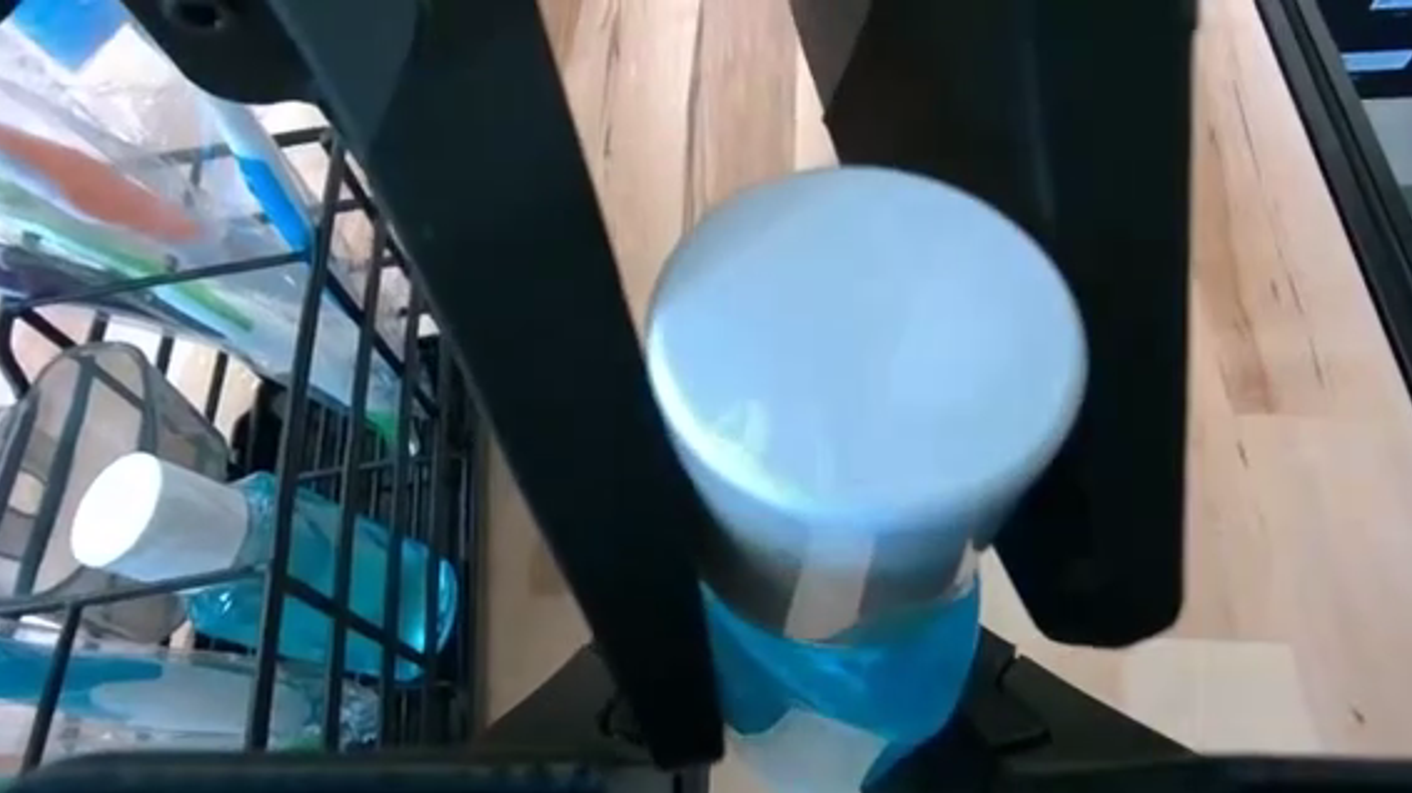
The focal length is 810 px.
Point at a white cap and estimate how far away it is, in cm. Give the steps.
Pixel: (158, 519)
Endpoints: (139, 578), (182, 469)
Apparent span = √((182 − 139)² + (578 − 469)²) = 117 px
True span ≈ 2.1 cm
Depth = focal length × true span / apparent span = 810 × 2.1 / 117 = 14.5 cm
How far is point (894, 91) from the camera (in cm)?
6.5
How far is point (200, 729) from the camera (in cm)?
16.8
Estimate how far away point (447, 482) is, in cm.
24.1
